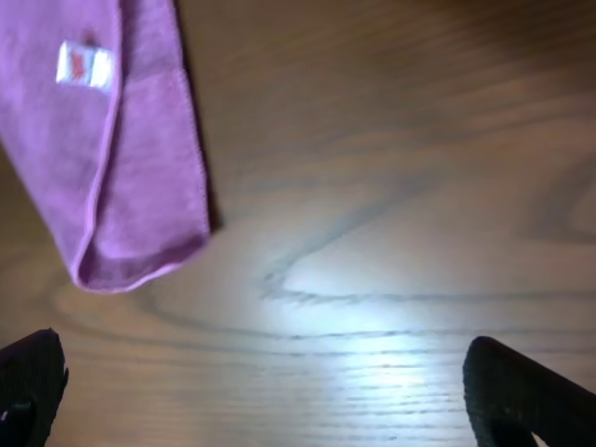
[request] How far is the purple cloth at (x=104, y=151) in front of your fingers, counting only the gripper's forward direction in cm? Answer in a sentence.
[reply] In the gripper's forward direction, the gap from the tips to the purple cloth measures 17.2 cm.
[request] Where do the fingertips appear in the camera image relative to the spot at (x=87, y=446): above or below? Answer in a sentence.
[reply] The fingertips appear above the spot at (x=87, y=446) in the camera image.
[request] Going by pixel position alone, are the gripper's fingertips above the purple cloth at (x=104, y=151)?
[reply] No.
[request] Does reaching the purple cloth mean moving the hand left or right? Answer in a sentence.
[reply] Relative to the gripper, the purple cloth is on the left.
